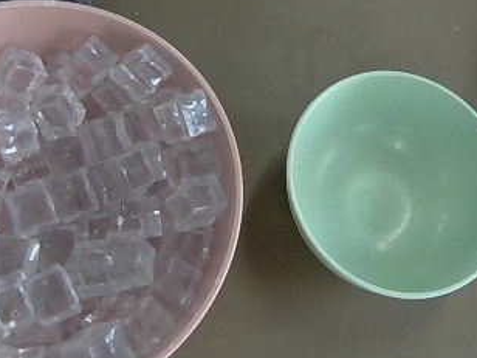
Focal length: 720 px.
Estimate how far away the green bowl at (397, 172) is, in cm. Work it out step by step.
Physical span ≈ 13.1 cm
Opposite edges: (398, 73), (398, 296)
Span in pixels = 296 − 73 = 223 px
Distance = focal length × physical span ÷ span in pixels = 720 × 13.1 ÷ 223 = 42.3 cm
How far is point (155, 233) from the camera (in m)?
0.369
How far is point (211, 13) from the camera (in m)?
0.494
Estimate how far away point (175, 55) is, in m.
0.369
